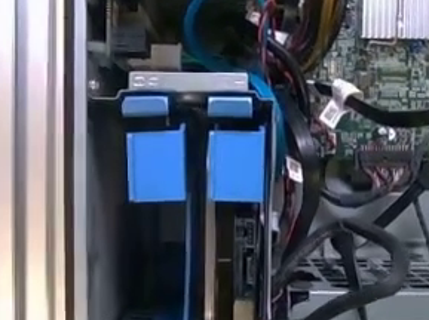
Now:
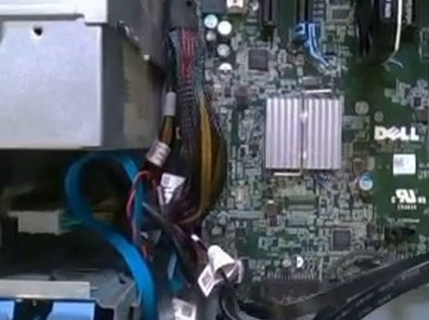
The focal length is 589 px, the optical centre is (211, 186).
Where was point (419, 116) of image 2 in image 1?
out of view
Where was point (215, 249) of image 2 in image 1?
[341, 81]
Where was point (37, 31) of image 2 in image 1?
out of view
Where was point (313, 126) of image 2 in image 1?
out of view
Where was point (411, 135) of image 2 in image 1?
out of view
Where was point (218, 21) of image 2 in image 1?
out of view
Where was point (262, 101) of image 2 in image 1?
out of view
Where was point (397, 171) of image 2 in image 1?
out of view
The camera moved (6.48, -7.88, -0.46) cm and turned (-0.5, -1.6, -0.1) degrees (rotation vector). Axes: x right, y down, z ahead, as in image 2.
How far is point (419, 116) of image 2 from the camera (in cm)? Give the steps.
Same point in image 1: out of view, so can't triangulate
Estimated depth ≈ 33.7 cm
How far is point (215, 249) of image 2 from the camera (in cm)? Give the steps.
Same point in image 1: (341, 81)
Lens distortion: small
Without the rotation = (341, 81) rotated by (0.5, 1.6, 0.1) degrees = (359, 75)
Parallax in y = 75 − 249 = -174 px
Pixels from centre = 75 − 186 = -111 px
Depth = (focal length × move down − pixels from centre × move ahead) / parallax = (589 × (-7.88) − (-111) × (-0.46)) / (-174) = (-4641.32 − 51.06) / (-174) = -4692.38 / (-174) = 27.0 cm
